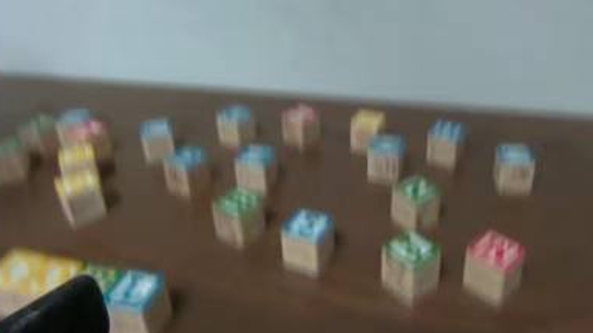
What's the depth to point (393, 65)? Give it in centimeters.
61.1 centimeters.

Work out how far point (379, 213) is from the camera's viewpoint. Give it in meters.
0.436 meters.

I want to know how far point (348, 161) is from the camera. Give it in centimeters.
51.3 centimeters.

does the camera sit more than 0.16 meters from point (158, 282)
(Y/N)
Y.

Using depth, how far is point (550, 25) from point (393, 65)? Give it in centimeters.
18.8 centimeters.

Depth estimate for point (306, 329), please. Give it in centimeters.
33.7 centimeters.

